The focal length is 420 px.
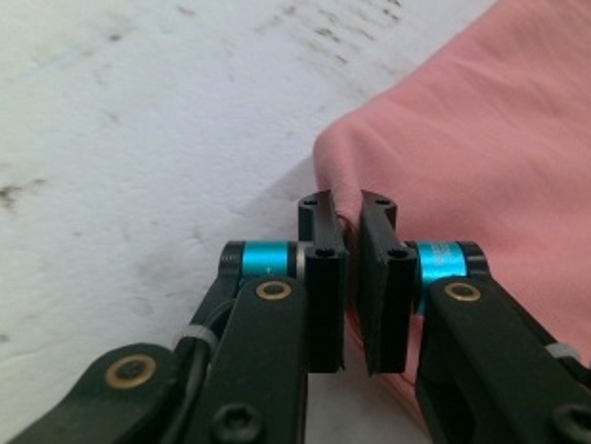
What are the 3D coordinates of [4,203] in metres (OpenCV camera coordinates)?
(-0.087, -0.005, 0.126)

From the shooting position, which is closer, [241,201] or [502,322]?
[502,322]

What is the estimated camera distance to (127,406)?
0.175ft

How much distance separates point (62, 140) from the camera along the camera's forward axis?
13.9 centimetres

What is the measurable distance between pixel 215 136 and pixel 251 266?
0.076 m

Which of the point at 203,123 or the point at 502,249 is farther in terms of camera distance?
the point at 203,123

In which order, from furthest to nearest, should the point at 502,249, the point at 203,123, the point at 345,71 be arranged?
the point at 345,71, the point at 203,123, the point at 502,249

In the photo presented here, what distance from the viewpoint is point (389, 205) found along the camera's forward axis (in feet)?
0.330

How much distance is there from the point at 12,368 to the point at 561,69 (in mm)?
230

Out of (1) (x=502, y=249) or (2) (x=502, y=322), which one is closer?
(2) (x=502, y=322)

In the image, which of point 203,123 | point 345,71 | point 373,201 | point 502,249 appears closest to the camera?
point 373,201

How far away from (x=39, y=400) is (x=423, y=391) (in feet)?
0.299

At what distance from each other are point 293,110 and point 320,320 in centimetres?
9.8

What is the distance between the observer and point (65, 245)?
4.80 inches

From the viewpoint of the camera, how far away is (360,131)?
143 millimetres

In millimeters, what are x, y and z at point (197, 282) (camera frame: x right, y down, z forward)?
(-28, 18, 121)

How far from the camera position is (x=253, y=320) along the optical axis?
0.066 meters

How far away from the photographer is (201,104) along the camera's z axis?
15.4cm

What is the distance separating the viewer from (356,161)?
0.135m

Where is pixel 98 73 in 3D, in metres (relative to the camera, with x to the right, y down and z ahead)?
(-0.073, -0.055, 0.155)

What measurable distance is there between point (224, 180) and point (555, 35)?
0.169m

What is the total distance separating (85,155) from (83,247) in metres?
0.033

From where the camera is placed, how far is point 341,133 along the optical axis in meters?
0.139
